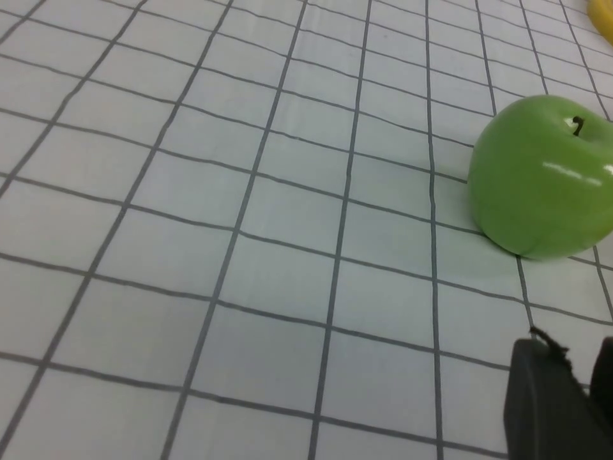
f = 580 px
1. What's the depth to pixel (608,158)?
around 24.6 centimetres
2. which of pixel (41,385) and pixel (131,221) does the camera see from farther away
pixel (131,221)
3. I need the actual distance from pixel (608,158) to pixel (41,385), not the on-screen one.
around 24.0 centimetres
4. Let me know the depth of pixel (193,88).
around 32.2 centimetres
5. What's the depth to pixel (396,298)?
around 25.4 centimetres
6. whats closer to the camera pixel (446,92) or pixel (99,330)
pixel (99,330)
